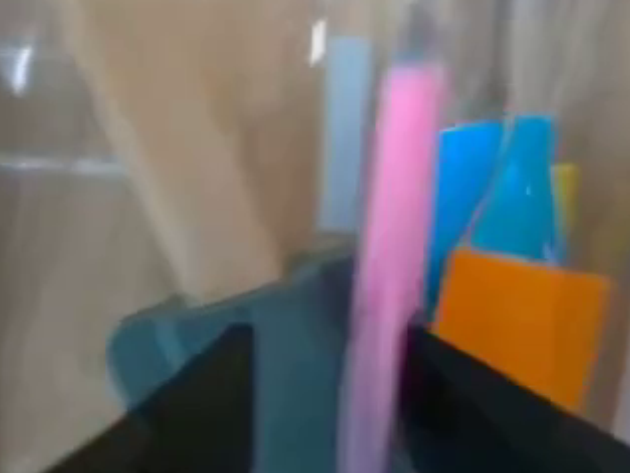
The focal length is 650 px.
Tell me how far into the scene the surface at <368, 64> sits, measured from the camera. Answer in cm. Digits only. 14.6
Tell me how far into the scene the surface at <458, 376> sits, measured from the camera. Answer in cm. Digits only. 8.5
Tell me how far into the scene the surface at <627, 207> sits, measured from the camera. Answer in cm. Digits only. 14.7
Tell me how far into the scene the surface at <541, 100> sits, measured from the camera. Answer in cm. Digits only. 14.5
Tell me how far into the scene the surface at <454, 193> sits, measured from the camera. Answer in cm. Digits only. 11.8
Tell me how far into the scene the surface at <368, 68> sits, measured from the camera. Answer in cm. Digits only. 14.6
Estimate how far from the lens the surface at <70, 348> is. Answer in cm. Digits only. 15.4
